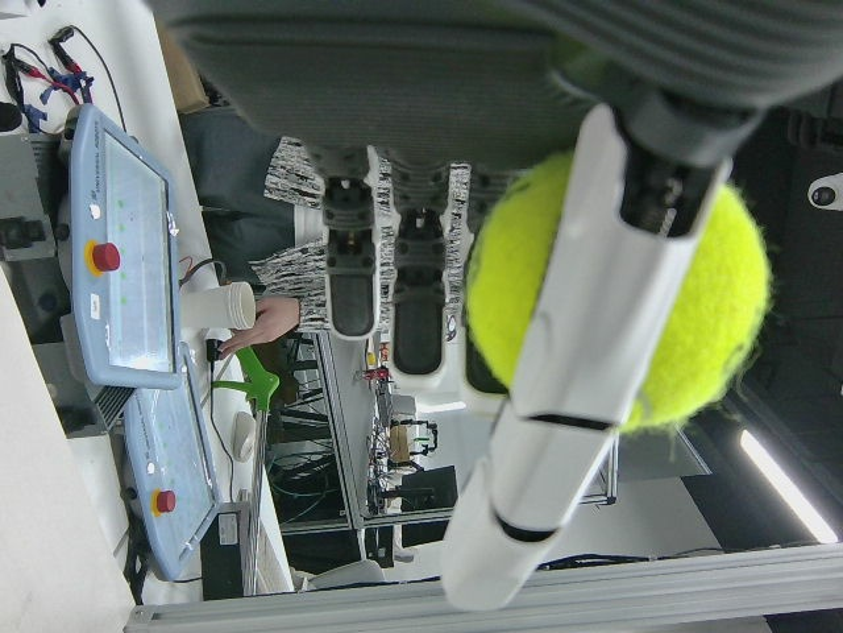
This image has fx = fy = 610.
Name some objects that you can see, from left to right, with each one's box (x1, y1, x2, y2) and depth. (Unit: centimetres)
1. blue touchscreen control panel: [67, 104, 180, 389], 67.7 cm
2. blue touchscreen control panel: [124, 344, 220, 580], 87.1 cm
3. white paper cup: [180, 282, 256, 330], 98.4 cm
4. green clamp: [213, 347, 281, 411], 117.8 cm

